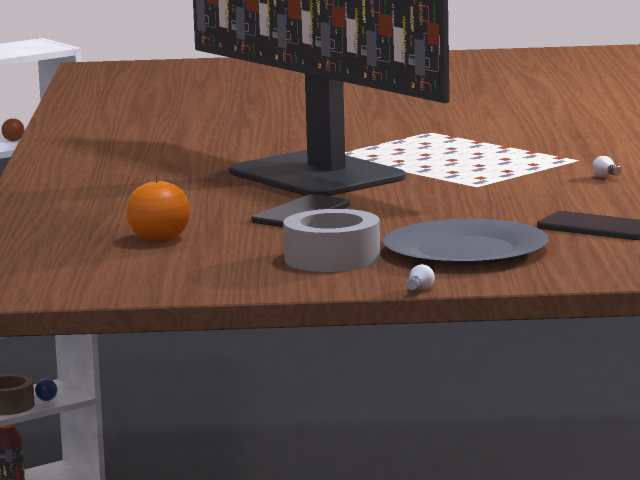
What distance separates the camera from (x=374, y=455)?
4487 mm

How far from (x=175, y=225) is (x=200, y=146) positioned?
0.57 metres

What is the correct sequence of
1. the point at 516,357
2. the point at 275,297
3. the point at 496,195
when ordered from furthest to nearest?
1. the point at 516,357
2. the point at 496,195
3. the point at 275,297

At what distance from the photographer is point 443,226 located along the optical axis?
9.192 ft

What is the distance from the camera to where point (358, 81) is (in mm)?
3021

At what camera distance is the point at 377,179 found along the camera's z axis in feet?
10.07

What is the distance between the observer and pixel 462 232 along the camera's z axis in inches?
109.86

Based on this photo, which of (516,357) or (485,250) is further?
(516,357)

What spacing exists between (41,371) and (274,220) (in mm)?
2297

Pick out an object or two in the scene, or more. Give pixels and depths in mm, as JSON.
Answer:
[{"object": "monitor", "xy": [330, 58], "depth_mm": 3060}]

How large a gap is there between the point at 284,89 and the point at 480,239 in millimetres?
1057

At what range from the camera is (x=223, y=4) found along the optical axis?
324.1 centimetres

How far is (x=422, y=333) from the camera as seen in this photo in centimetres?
526.9

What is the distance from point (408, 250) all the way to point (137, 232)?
1.147 feet

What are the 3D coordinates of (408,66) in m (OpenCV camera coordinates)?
(0.115, -0.226, 2.929)

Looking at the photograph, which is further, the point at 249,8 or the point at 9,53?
the point at 9,53

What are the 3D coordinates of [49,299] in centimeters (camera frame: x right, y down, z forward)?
(-31.1, 6.8, 257.9)

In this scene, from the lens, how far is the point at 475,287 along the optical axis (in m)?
2.58
